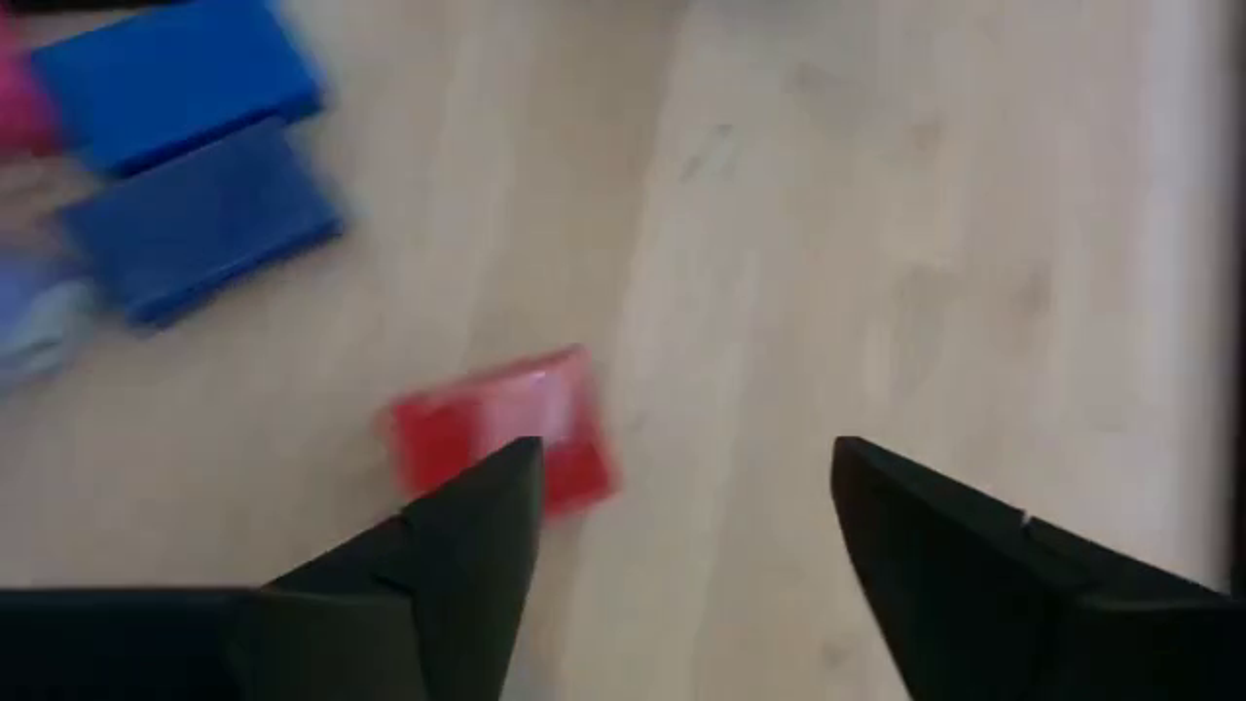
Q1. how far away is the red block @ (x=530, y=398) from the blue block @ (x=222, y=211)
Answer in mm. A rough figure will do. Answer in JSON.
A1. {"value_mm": 91}

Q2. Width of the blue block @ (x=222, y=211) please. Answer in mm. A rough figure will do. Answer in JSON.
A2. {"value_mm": 32}

